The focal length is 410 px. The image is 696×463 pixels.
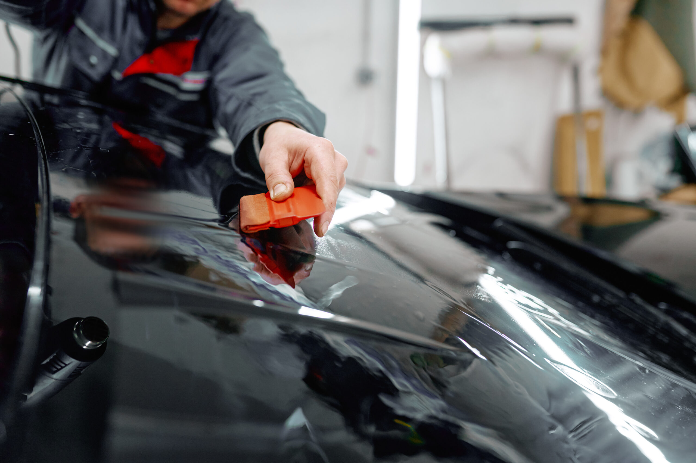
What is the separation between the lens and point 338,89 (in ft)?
6.71

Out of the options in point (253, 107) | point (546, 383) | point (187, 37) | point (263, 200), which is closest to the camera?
point (546, 383)

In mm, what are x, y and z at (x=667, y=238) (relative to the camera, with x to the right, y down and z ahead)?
(518, 11, 657)

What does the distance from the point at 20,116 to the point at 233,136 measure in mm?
253

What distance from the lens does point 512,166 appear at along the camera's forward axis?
8.10 ft

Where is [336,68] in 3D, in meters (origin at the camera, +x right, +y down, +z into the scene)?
(-0.06, -0.82, 2.03)

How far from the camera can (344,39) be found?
2.04 metres

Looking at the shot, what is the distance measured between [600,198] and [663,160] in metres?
1.83

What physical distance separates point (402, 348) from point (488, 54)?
2.30 meters

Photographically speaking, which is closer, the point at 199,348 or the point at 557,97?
the point at 199,348

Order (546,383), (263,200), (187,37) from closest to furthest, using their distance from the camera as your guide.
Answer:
(546,383) → (263,200) → (187,37)

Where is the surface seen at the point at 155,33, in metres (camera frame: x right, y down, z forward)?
(-0.35, -0.36, 0.74)

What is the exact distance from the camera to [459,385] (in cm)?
27

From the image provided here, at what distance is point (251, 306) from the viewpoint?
27 centimetres

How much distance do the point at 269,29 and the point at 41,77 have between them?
132 centimetres

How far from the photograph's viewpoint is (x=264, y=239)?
0.35 m

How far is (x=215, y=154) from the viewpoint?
0.54 m

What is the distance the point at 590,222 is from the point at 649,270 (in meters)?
0.18

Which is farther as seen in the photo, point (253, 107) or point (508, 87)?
point (508, 87)

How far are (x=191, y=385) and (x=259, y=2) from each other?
6.82 feet

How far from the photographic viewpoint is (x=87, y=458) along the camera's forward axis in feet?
0.79

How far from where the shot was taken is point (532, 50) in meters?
2.19
